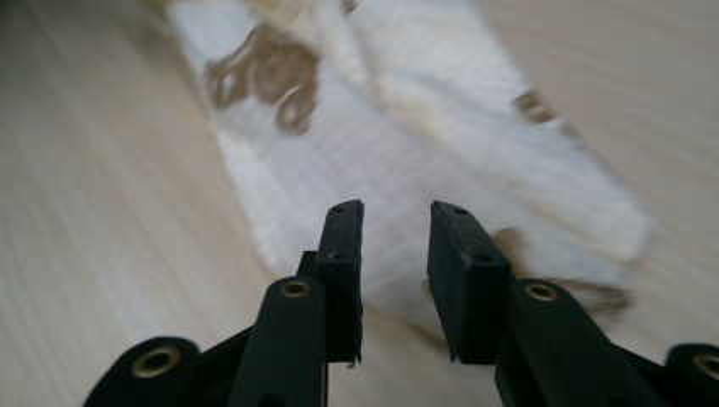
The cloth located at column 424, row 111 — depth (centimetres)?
The cloth located at column 424, row 111 sits about 19.2 centimetres away.
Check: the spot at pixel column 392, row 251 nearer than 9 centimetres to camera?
no
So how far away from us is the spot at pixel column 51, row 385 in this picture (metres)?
It's about 0.140 metres away.
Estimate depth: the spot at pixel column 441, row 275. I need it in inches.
Estimated at 3.4 inches.
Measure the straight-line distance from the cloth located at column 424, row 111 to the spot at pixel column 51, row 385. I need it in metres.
Straight line: 0.200 metres.
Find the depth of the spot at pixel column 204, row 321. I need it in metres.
It's 0.148 metres away.
